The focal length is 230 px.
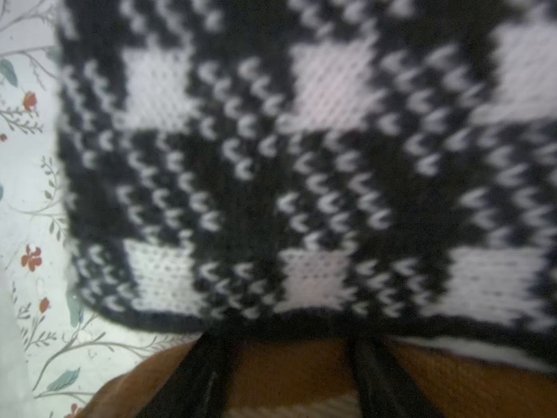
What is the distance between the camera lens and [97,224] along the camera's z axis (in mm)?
68

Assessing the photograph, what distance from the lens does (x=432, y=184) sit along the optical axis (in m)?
0.054

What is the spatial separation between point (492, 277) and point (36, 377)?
24.9cm

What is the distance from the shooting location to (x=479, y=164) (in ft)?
0.168

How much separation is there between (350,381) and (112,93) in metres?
0.100

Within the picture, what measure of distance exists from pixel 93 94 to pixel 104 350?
0.151 metres

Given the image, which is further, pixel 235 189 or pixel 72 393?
pixel 72 393

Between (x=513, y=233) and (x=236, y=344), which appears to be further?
(x=236, y=344)

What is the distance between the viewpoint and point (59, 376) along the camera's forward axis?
0.155 metres

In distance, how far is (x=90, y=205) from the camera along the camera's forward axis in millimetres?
66

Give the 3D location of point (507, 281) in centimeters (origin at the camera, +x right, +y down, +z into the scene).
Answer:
(5.7, 1.7, 5.5)

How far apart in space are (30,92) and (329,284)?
0.223m

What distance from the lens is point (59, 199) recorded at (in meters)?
0.156

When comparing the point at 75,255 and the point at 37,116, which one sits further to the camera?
the point at 37,116

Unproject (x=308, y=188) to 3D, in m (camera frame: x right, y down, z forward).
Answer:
(0.008, -0.005, 0.058)

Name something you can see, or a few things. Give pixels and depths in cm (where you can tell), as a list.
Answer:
- brown scarf (294, 366)
- black-and-white checked scarf (319, 163): 5.6 cm

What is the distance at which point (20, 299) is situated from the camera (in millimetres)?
164

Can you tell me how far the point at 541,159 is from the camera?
49mm
